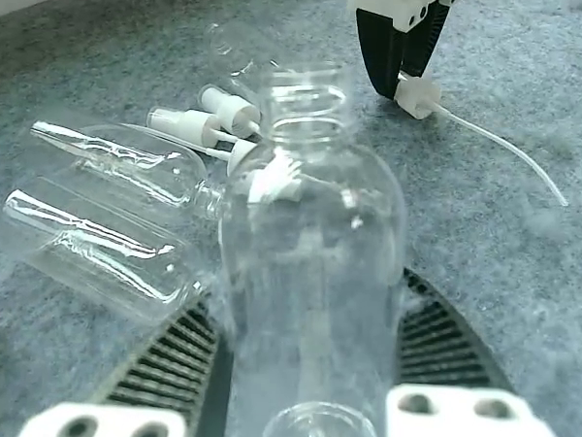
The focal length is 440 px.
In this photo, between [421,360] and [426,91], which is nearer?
[421,360]

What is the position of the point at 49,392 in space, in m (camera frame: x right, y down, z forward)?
(-0.100, 0.073, 0.183)

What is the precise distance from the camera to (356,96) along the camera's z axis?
300mm

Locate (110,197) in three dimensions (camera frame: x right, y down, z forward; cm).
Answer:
(-10.2, -1.2, 24.6)

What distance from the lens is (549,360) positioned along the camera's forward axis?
192mm

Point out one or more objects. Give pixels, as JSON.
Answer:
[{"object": "clear bottle", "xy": [308, 232]}]

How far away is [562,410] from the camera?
0.586ft

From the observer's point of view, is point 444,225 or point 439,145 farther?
point 439,145

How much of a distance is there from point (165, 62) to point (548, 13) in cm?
31.9

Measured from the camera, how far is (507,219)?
23.8 cm

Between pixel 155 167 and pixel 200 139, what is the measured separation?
0.108ft

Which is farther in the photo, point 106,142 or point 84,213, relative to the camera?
point 106,142

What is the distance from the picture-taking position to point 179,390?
3.51 inches

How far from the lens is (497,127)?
28.0 centimetres

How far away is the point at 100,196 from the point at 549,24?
367 mm

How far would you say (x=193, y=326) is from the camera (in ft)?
0.35

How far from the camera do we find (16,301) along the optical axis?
208mm

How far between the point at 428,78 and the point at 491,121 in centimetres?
5.8
